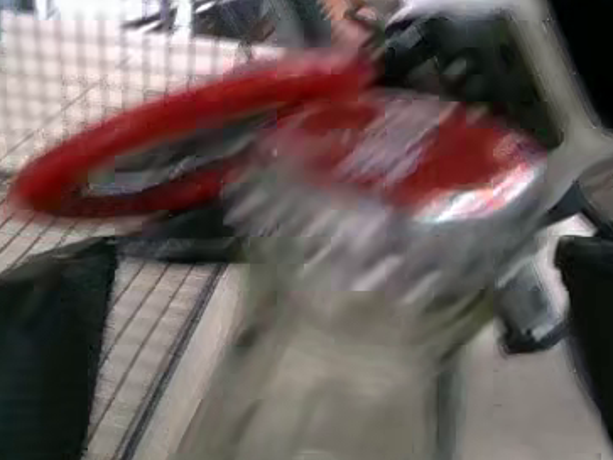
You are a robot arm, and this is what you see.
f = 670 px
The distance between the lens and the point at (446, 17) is 6in.
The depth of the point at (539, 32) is 6in.
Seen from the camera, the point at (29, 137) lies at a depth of 18in.
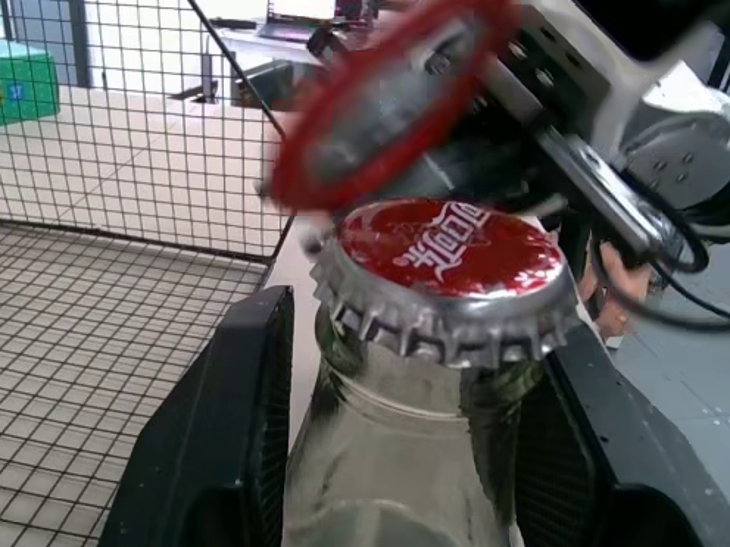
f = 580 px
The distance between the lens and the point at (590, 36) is 6in.
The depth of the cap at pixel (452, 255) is 3in.
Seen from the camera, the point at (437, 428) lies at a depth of 3in.
